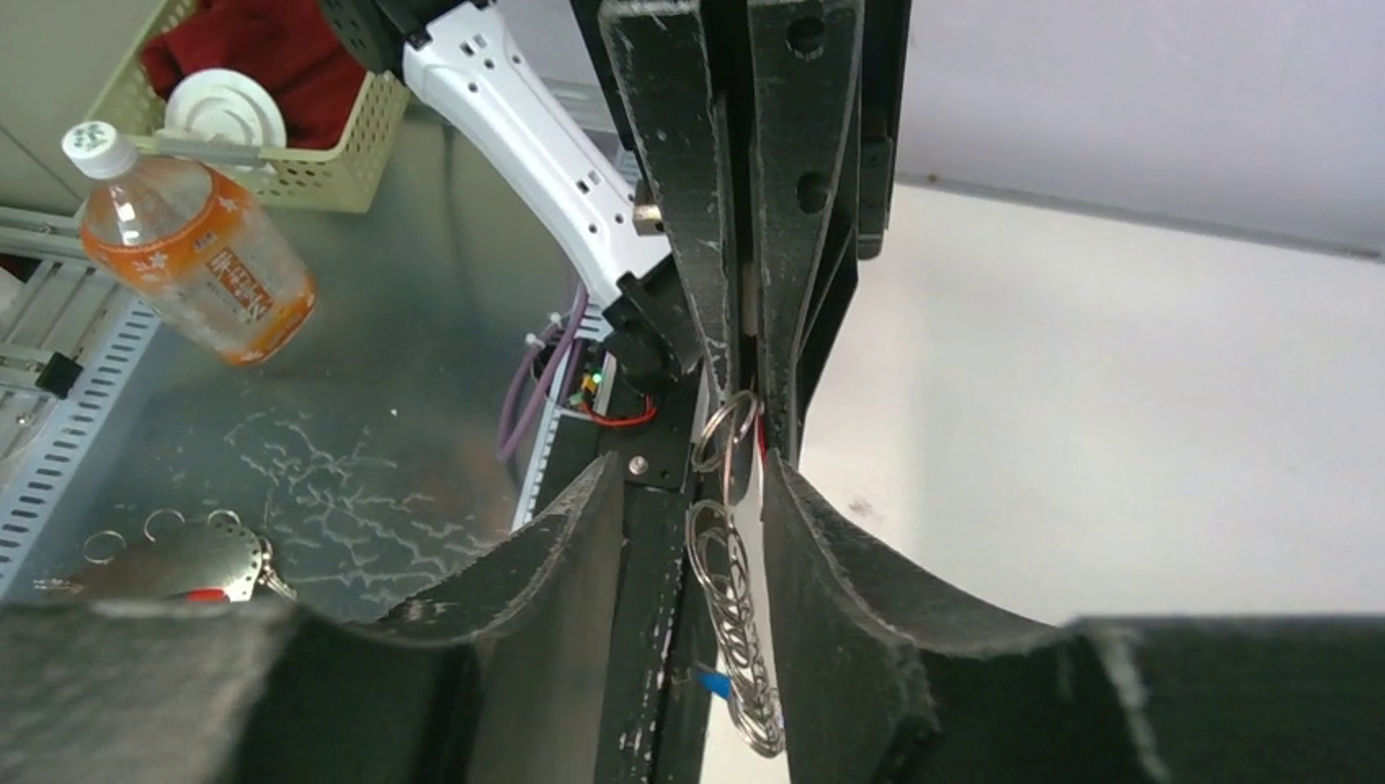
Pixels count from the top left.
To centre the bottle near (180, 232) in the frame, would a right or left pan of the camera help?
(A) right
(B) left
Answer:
B
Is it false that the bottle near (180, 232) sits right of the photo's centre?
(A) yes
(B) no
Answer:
A
